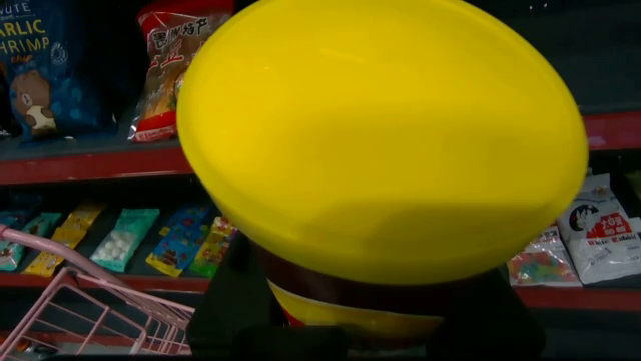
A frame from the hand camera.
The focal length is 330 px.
depth reading for the surface at [601, 131]: 0.359 m
lens-to-surface at [603, 89] distance: 0.382 m
the surface at [198, 280] z distance from camera: 0.790 m
depth at the surface at [111, 211]: 1.046 m
further back: the surface at [123, 74] or the surface at [94, 216]: the surface at [94, 216]
